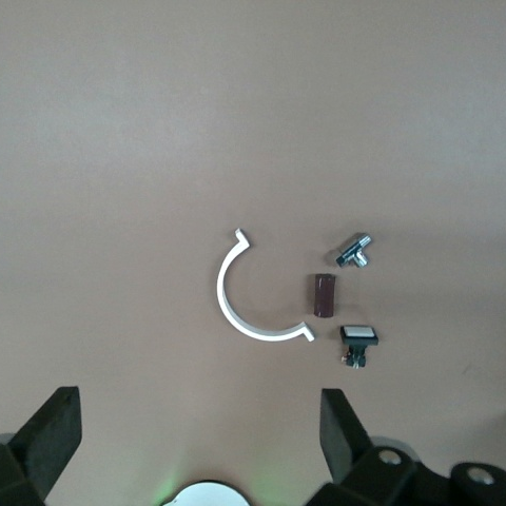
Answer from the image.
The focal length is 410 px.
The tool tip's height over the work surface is 45.6 cm.
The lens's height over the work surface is 60.2 cm.
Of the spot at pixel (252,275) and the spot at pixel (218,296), the spot at pixel (252,275) is lower.
